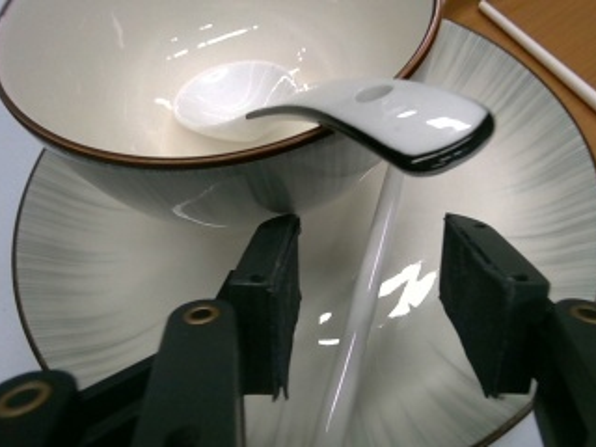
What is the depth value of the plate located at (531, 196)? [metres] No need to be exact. Around 0.13 metres.
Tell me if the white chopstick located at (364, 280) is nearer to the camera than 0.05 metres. no
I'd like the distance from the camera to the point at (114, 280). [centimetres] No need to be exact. Approximately 14 centimetres.
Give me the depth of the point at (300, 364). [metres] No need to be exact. It's 0.12 metres away.
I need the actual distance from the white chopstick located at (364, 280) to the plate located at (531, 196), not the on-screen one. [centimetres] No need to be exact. My estimate is 6 centimetres.
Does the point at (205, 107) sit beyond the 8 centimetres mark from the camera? yes
